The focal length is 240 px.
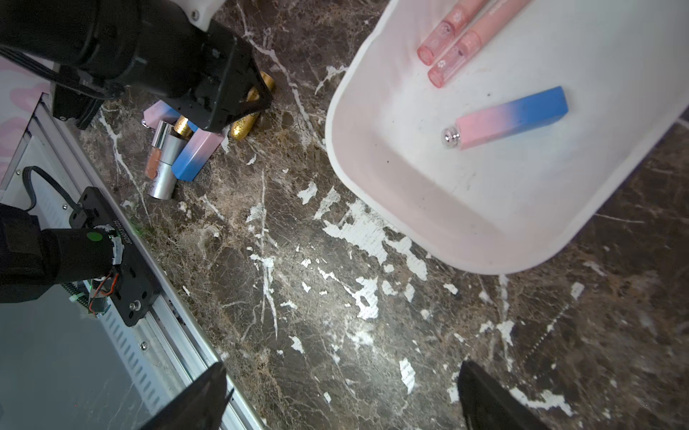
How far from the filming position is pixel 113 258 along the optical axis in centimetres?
31.8

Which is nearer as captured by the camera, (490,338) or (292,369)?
(490,338)

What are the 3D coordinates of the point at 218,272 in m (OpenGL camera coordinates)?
(-0.145, -0.063, -0.286)

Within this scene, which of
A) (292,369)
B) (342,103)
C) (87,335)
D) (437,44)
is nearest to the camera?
(342,103)

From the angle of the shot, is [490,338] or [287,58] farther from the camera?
[287,58]

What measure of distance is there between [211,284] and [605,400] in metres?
0.36

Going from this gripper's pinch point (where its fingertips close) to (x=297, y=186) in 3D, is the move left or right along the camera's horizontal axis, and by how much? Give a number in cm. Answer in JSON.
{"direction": "left", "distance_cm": 4.7}

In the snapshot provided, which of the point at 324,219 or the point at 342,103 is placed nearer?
the point at 342,103

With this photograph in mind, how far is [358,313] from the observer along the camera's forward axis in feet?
0.76

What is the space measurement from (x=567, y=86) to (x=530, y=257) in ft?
0.46

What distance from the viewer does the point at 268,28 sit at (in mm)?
275

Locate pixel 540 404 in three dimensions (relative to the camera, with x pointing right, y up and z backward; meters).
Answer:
(0.152, -0.134, -0.183)

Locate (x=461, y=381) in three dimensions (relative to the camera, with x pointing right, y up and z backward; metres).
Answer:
(0.045, -0.058, -0.090)

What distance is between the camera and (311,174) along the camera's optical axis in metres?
0.25

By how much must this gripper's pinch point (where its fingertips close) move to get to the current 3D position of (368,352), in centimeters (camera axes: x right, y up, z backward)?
(2.5, -6.9, -13.1)

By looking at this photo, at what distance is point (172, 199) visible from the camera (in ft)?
1.03

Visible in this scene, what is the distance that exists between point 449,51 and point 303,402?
33.1 cm

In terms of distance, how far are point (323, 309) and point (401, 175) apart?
5.63 inches

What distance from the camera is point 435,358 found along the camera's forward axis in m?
0.21

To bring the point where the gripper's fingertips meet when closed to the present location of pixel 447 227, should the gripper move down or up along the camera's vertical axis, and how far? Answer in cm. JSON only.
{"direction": "up", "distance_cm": 4.1}

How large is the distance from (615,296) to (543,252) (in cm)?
10.1

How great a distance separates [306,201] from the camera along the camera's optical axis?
0.25m

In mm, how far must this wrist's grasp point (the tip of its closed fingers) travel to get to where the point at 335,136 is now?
133

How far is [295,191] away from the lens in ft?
0.84

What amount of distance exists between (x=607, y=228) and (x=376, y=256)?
0.559 ft

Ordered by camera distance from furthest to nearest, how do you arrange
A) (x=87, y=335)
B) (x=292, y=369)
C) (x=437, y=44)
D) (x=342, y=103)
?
(x=87, y=335) > (x=292, y=369) > (x=437, y=44) > (x=342, y=103)

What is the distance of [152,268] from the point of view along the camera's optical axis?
321 millimetres
